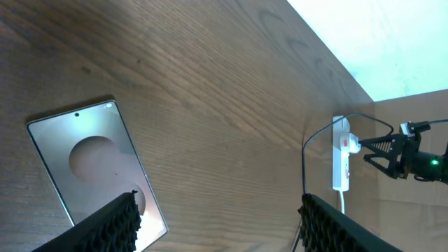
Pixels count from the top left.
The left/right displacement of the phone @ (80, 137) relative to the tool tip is 5 in left.
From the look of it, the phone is 8 in from the camera.
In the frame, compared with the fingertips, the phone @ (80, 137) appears higher.
